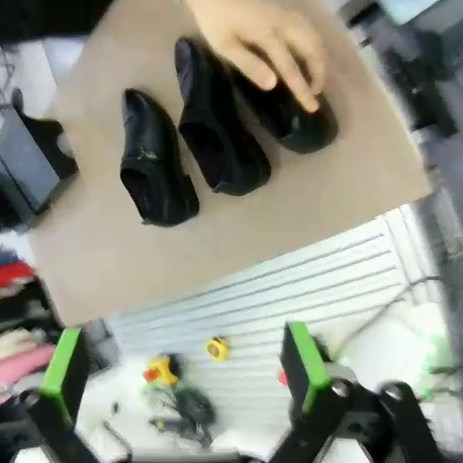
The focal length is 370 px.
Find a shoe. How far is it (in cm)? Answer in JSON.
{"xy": [234, 164], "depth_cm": 46.9}
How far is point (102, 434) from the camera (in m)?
1.082
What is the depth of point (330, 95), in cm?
43.0
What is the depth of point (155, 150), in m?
0.605
